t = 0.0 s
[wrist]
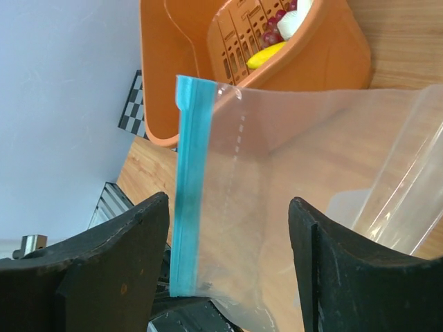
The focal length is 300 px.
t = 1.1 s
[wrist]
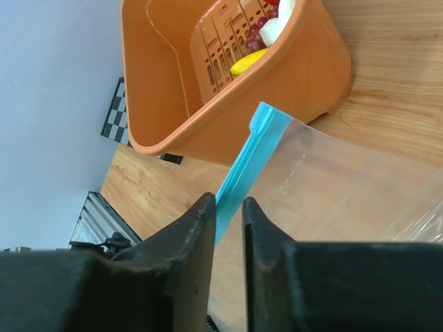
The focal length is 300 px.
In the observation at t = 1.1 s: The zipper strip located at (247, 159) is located 23 millimetres from the end effector's fingertips.
